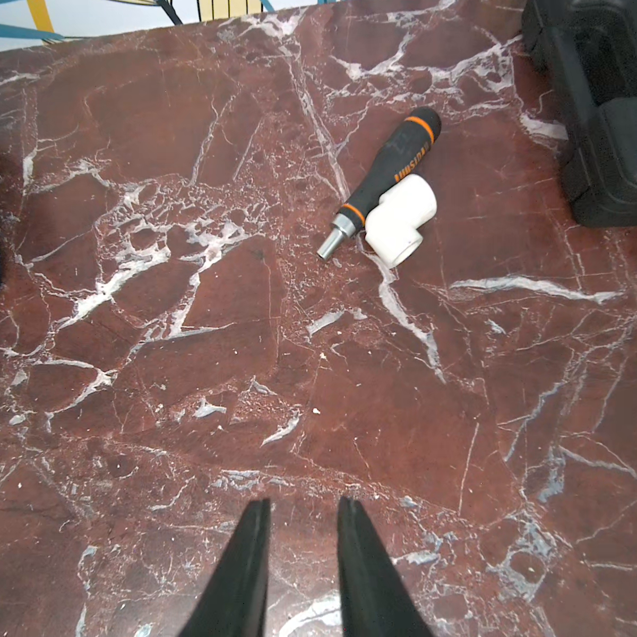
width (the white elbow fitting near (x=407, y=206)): 6.1 centimeters
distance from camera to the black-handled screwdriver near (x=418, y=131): 29.8 centimeters
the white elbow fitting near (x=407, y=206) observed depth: 28.2 centimeters
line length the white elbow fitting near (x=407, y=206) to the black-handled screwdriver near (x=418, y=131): 6.7 centimeters
